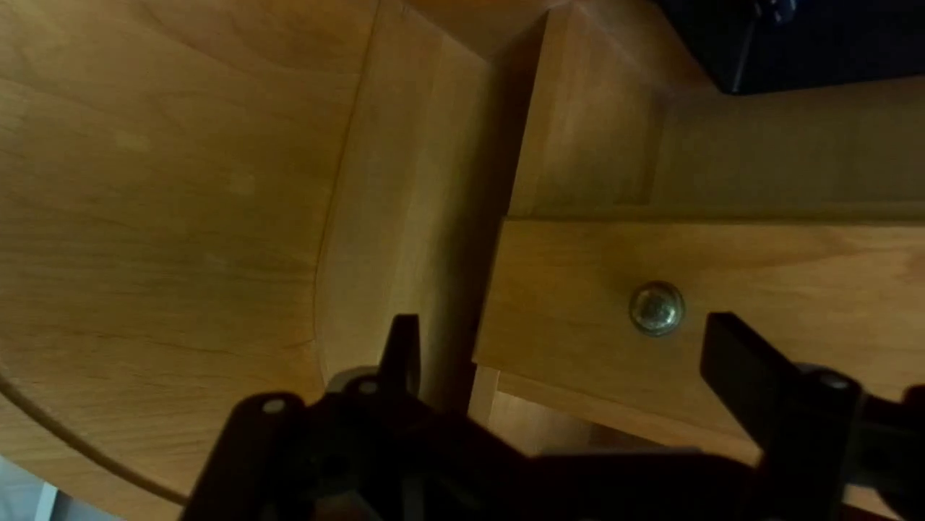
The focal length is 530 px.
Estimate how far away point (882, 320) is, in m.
0.17
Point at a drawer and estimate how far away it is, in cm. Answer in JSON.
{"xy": [571, 290], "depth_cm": 24.6}
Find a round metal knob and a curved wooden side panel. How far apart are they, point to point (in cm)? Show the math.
Round metal knob: pixel (657, 309), depth ≈ 20.1 cm
Curved wooden side panel: pixel (165, 239), depth ≈ 27.6 cm
Offset in the image plane ≈ 23.0 cm
Depth offset = 27.6 − 20.1 = 7.5 cm
Total distance = √(offset in the image plane² + depth offset²) = √(23.0² + 7.5²) = 24.2 cm
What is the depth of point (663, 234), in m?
0.22
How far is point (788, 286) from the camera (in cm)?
18.6
